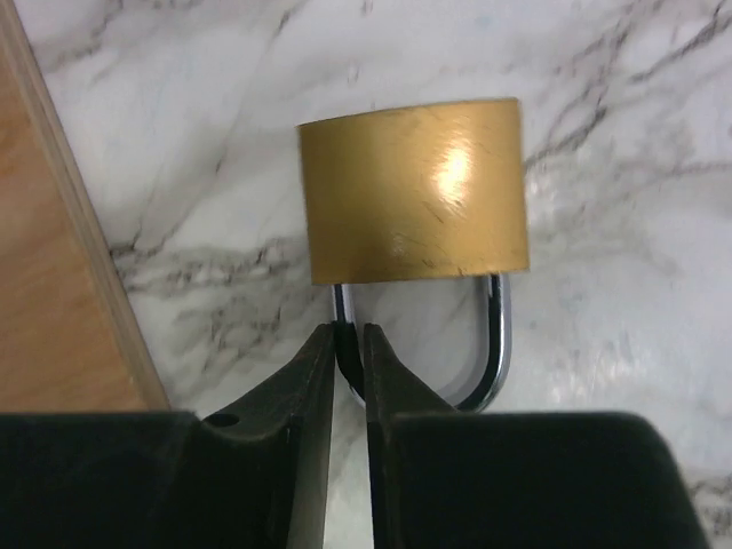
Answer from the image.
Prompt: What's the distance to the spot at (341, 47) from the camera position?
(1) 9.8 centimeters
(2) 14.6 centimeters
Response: 2

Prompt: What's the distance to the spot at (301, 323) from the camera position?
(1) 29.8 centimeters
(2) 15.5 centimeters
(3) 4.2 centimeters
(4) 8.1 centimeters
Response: 2

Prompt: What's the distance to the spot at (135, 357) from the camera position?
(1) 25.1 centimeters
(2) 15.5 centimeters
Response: 2

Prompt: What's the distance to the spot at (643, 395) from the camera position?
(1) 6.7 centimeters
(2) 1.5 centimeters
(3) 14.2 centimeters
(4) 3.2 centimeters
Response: 3

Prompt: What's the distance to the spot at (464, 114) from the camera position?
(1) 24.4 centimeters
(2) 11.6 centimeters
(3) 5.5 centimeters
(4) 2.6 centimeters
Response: 2

